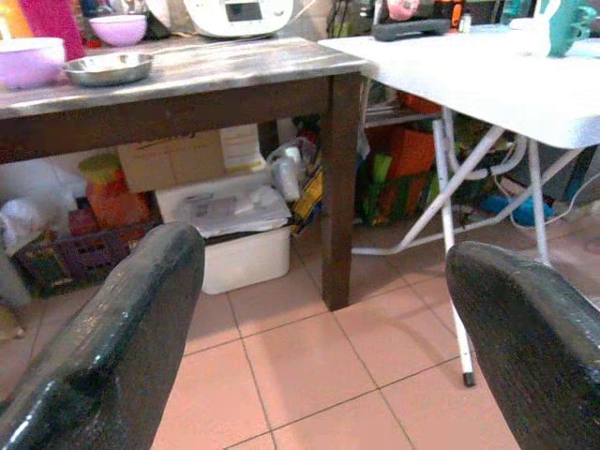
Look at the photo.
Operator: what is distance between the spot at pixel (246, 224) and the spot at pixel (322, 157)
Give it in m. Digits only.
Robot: 0.336
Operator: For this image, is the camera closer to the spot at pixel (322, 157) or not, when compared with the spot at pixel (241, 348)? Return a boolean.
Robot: true
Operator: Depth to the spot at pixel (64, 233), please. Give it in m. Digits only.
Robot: 1.224
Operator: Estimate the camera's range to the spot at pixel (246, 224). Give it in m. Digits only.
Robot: 1.113
